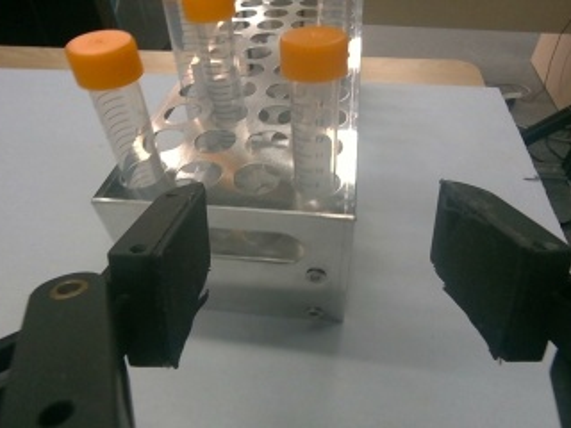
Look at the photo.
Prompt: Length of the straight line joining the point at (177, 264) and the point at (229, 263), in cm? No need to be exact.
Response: Just about 9 centimetres.

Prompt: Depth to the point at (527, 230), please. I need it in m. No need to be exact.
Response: 0.08 metres, roughly.

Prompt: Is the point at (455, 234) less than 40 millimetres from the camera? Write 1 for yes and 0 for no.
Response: 0

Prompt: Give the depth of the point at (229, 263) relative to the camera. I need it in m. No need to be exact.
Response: Depth: 0.16 metres.

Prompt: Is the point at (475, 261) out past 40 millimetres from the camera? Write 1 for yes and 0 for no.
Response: 1

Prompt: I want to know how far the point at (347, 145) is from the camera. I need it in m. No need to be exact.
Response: The point at (347, 145) sits about 0.17 metres away.

